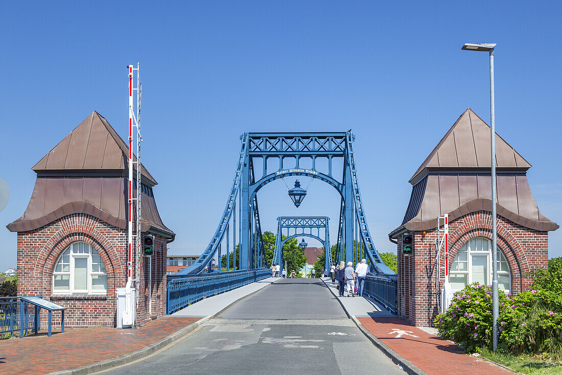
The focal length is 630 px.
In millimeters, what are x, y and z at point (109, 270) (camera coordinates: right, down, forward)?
(-4273, 2057, 15562)

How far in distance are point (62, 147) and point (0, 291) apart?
11224 mm

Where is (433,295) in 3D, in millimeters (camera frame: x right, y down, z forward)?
(3739, 2655, 15352)

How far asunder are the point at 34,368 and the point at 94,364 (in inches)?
34.1

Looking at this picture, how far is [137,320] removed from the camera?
15305 millimetres

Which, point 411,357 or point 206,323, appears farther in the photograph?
point 206,323

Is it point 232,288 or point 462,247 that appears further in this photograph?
point 232,288

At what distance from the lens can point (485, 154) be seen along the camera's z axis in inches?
649

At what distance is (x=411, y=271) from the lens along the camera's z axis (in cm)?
1634

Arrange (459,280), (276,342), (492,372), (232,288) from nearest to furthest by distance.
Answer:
(492,372)
(276,342)
(459,280)
(232,288)

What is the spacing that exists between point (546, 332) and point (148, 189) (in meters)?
11.7

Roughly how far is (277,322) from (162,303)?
11.3 feet

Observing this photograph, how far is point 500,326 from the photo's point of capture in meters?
11.0

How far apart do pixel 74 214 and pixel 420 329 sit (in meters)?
8.94

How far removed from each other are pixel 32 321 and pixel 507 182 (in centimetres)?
1219

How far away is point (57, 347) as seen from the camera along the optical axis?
1205 centimetres

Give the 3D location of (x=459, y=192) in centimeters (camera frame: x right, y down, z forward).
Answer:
(463, 13, 1622)

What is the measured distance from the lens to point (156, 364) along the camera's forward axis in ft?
34.3

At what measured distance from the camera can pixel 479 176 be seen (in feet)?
53.7

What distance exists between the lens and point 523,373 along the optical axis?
9.03 metres

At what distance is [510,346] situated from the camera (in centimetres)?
1071

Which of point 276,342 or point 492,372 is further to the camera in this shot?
point 276,342

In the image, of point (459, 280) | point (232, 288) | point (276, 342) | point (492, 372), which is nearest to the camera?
point (492, 372)
